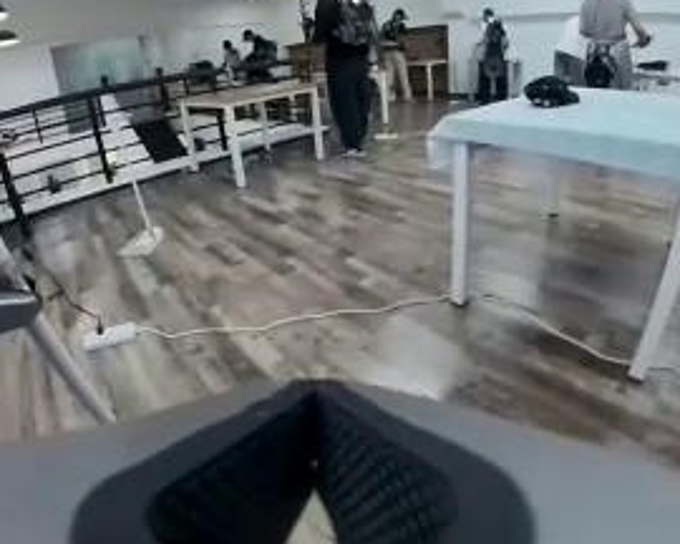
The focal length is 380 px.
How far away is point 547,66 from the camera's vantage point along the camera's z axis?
4804mm

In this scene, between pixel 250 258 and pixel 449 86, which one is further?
pixel 449 86

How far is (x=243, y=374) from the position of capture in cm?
132.5

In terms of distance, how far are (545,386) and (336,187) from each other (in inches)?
81.10

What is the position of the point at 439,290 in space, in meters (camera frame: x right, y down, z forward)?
(0.430, 0.088, 1.643)

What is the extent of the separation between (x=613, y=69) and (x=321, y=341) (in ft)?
10.55

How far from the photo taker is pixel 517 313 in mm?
1452

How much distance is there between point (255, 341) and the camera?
57.77 inches

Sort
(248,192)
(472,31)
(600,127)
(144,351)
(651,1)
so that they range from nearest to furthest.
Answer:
(600,127) → (144,351) → (248,192) → (651,1) → (472,31)

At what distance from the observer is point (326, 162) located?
3.34 m

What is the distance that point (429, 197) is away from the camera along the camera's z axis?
2492mm

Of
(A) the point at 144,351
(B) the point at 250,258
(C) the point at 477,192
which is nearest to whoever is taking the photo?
(A) the point at 144,351

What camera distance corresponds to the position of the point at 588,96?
55.26 inches

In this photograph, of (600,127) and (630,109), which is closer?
(600,127)

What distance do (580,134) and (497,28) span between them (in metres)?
5.01

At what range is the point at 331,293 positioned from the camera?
169.9cm

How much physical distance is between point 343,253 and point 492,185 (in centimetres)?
136.2

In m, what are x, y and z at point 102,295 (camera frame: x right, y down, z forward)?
(-1.207, 0.161, 1.760)

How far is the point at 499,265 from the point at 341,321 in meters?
0.81

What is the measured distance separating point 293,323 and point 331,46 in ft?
8.52

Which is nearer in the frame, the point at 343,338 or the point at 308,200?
the point at 343,338

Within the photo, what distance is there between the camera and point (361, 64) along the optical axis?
3.02 m

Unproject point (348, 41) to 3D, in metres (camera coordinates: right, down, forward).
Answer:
(0.091, -1.913, 2.782)
